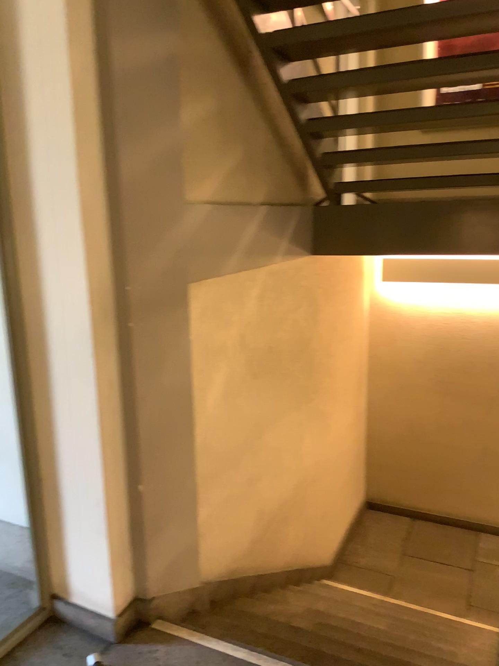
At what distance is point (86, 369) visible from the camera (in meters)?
2.18

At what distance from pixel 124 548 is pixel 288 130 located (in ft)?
8.22

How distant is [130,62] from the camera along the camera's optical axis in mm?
2061

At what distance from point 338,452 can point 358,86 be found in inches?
123

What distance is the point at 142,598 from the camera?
98.2 inches

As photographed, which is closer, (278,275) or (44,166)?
(44,166)

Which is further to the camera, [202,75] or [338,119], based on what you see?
[338,119]

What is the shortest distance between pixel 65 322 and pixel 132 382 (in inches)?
14.4

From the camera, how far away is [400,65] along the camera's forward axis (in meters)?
2.79

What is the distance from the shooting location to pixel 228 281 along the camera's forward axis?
3184mm

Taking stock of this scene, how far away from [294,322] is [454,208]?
134cm

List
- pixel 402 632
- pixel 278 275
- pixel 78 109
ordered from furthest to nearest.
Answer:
1. pixel 278 275
2. pixel 402 632
3. pixel 78 109

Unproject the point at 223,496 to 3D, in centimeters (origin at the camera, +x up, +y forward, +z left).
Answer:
(-101, 327, 15)

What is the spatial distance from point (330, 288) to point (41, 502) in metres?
2.94

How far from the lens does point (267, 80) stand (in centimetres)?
314

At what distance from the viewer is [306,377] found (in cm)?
422

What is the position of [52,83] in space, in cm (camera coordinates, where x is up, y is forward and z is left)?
(88, 202, 72)

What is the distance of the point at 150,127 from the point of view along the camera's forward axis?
231 cm

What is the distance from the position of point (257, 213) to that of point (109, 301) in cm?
139

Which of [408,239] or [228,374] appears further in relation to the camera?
[408,239]

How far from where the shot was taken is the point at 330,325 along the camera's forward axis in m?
4.62

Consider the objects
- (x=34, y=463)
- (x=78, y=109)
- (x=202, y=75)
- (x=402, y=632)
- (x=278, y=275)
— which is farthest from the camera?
(x=278, y=275)

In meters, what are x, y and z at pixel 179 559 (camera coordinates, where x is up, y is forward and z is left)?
(-1.15, 2.71, 0.34)
